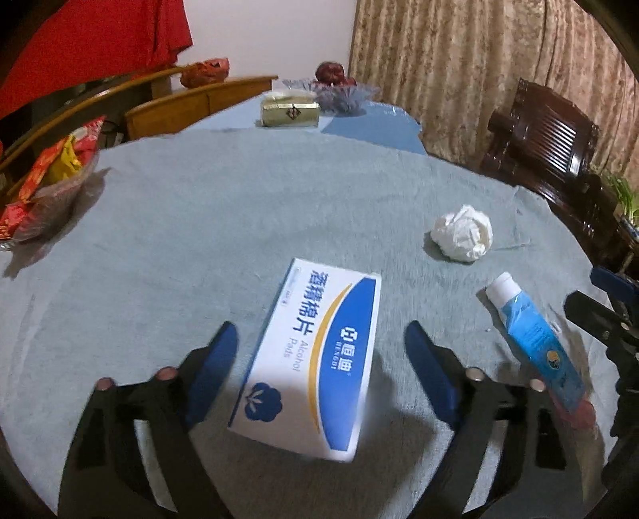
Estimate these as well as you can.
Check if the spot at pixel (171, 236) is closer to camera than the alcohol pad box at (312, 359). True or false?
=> false
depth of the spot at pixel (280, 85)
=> approx. 148.5 centimeters
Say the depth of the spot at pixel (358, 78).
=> approx. 186.9 centimeters
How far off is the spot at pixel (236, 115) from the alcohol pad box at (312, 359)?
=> approx. 63.1 centimeters
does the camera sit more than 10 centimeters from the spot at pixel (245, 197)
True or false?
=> true
